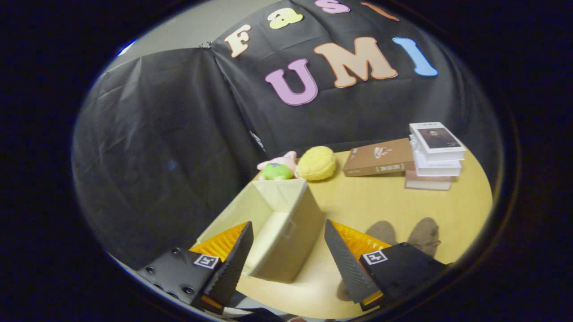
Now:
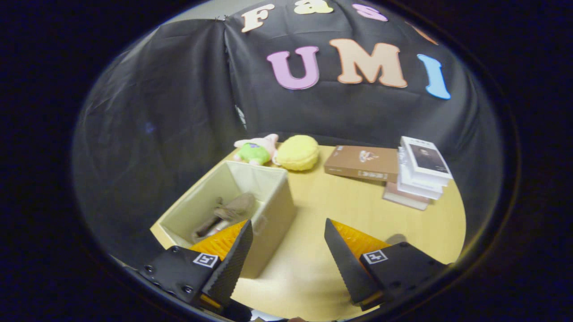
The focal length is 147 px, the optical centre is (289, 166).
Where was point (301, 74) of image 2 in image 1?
[301, 89]
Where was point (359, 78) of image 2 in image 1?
[353, 79]
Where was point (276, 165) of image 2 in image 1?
[299, 179]
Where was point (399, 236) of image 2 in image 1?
[427, 220]
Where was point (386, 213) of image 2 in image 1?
[411, 202]
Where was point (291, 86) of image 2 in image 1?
[296, 102]
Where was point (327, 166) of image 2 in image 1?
[346, 170]
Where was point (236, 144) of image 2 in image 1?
[259, 166]
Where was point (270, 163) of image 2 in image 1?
[293, 178]
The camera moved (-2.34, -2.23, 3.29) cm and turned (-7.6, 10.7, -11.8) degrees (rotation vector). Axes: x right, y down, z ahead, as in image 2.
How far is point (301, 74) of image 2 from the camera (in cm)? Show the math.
In image 1: (301, 89)
Lens distortion: too large to triangulate
Depth by eye ≈ 68.0 cm
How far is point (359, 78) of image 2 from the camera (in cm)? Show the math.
In image 1: (353, 79)
Lens distortion: too large to triangulate
Depth by eye ≈ 55.9 cm
